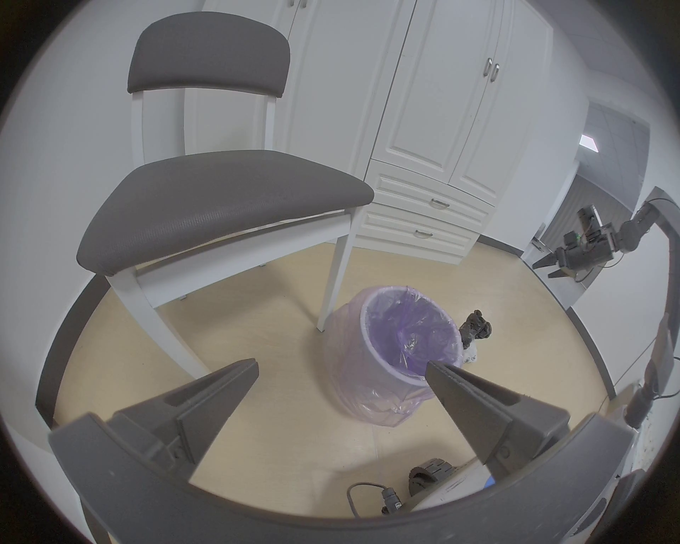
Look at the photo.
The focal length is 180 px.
**Which is closer to the camera if you compare pixel (188,179) and pixel (476,299)?**
Pixel (188,179)

**Which is closer to the camera if you compare pixel (177,204) and pixel (466,361)?**
Pixel (177,204)

**Which is closer to the camera if you compare pixel (322,191) and pixel (489,143)?**
Pixel (322,191)

